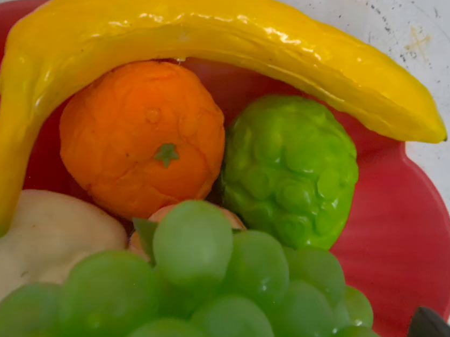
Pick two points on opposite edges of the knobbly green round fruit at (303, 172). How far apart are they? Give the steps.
Actual span ≈ 5.6 cm
Opposite edges: (225, 153), (354, 186)
Span in the image = √((354 − 225)² + (186 − 153)²) = 133 px
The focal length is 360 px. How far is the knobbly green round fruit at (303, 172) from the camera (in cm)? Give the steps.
Depth = focal length × actual span ÷ span in the image = 360 × 5.6 ÷ 133 = 15.2 cm
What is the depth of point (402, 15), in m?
0.263
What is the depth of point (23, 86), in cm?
11.3
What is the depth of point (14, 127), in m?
0.111
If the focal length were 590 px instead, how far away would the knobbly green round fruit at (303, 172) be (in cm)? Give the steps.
Depth = focal length × actual span ÷ span in the image = 590 × 5.6 ÷ 133 = 24.8 cm
